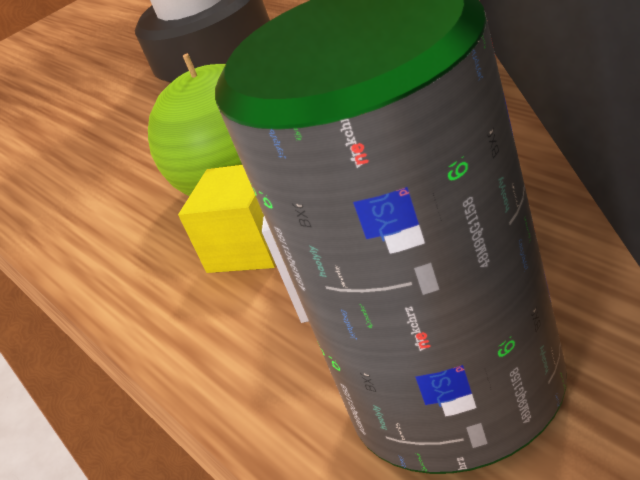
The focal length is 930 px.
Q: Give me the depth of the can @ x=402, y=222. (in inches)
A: 8.2 inches.
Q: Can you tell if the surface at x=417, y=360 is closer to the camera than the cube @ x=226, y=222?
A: Yep.
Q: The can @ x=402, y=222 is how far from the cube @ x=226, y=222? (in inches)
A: 6.3 inches.
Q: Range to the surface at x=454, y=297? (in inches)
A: 8.7 inches.
